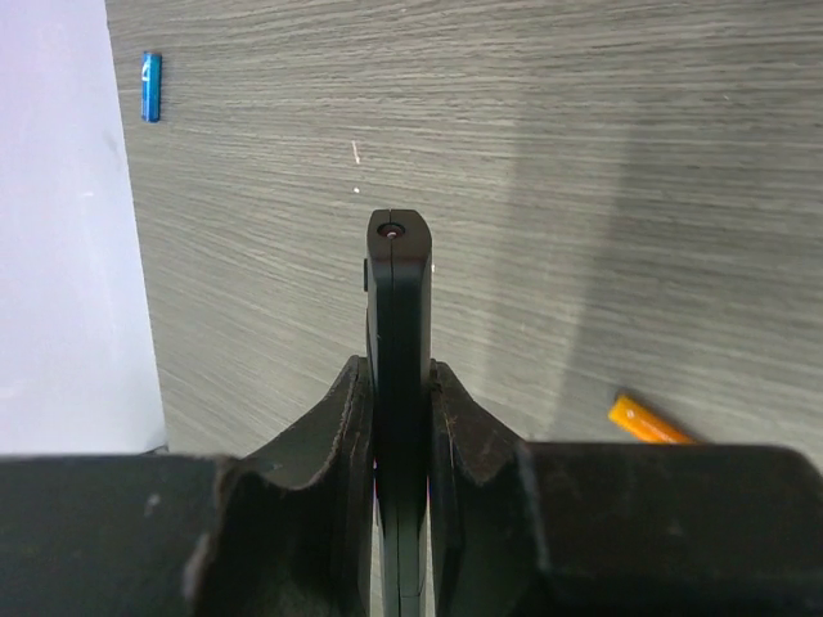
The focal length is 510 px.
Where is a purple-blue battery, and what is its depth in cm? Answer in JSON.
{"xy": [152, 61], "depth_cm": 32.2}
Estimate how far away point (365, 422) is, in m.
0.10
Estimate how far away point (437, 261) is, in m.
0.23
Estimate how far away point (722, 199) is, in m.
0.15
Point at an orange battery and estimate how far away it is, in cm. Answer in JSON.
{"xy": [626, 414], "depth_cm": 18.3}
